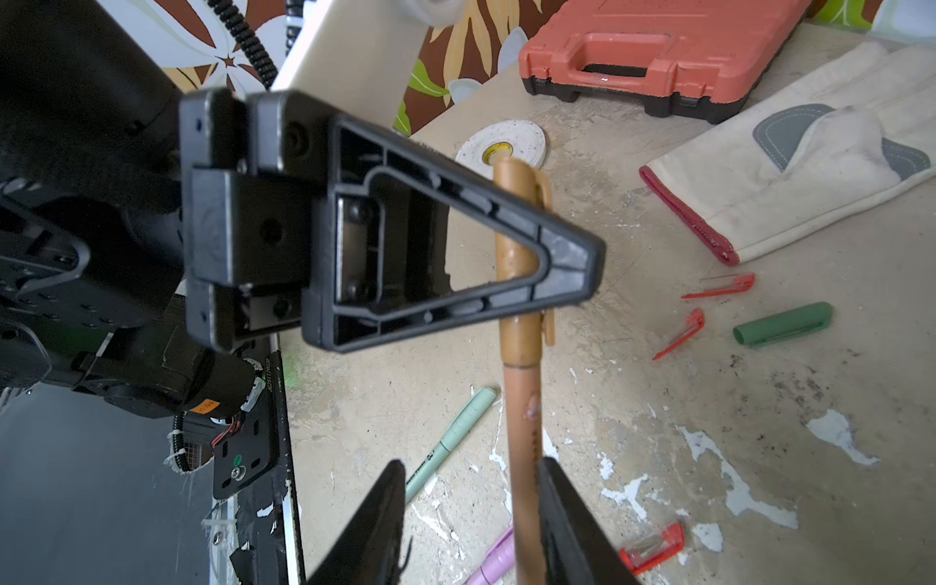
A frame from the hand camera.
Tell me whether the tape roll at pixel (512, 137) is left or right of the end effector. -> right
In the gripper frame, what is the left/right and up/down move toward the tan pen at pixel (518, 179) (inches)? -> 0.5 inches to the right, then 2.9 inches up
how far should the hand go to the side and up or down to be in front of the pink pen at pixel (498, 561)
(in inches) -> 0.8 inches to the right, then 6.3 inches down
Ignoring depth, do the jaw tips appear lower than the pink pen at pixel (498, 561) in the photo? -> no
